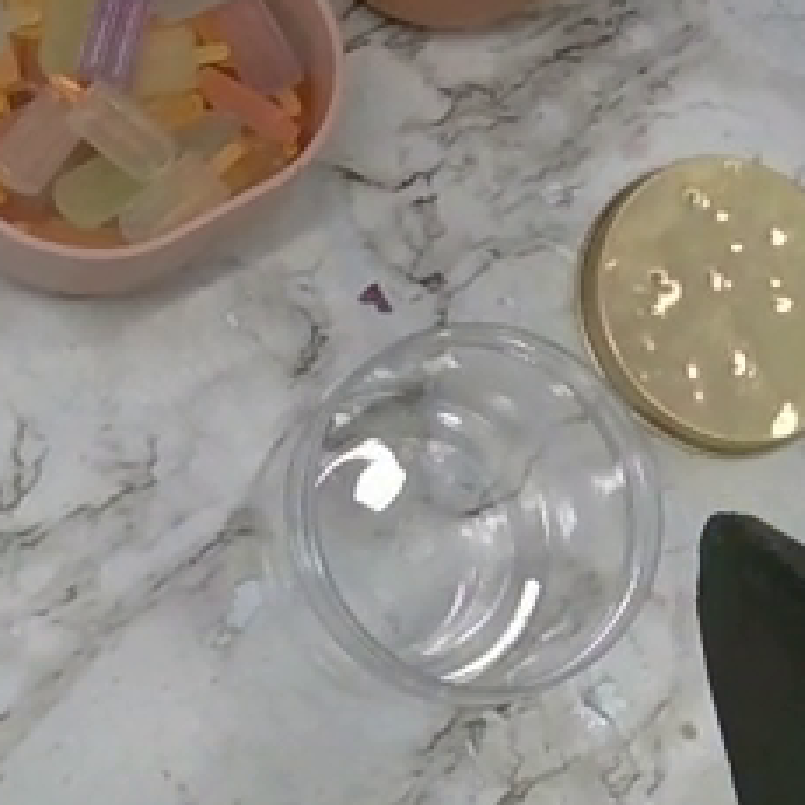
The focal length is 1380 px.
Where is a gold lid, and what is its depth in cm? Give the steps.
Location: (726, 292)
Endpoints: (724, 159), (724, 449)
Size in pixels = 449 - 159 = 290 px
Actual size ≈ 8.4 cm
Depth = focal length * actual size / size in pixels = 1380 * 8.4 / 290 = 40.0 cm
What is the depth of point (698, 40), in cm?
40.9
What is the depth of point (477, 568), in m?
0.357
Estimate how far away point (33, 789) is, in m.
0.320
